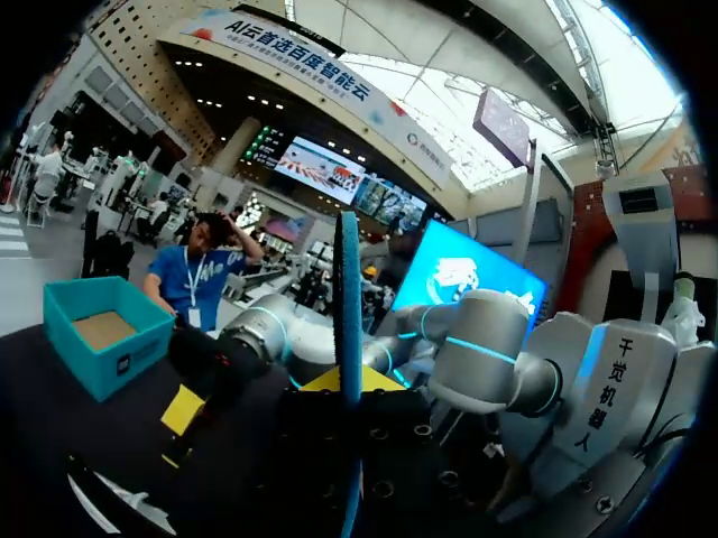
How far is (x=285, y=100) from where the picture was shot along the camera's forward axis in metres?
5.604

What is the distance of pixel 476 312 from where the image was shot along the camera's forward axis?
0.300 metres

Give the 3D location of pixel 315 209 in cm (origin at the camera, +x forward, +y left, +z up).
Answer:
(774.5, 139.7, 221.4)

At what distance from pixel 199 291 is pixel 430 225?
4.904ft

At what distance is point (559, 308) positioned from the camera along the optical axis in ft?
5.286

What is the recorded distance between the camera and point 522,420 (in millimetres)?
351

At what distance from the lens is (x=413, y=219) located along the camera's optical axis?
7.738 metres

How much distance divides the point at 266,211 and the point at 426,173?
538.8cm

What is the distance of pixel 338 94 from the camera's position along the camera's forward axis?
5.609 meters

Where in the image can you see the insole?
(349, 291)

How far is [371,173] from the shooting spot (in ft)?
24.744

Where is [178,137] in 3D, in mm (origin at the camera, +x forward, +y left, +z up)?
(4933, 5612, 4325)

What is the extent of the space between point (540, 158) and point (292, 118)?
24.455 ft

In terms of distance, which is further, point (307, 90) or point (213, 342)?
point (307, 90)

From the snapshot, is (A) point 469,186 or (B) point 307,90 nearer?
(B) point 307,90

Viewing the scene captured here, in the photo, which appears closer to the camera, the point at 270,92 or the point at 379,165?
the point at 270,92

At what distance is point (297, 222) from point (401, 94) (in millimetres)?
5403

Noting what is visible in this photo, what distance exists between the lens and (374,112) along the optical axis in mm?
5999
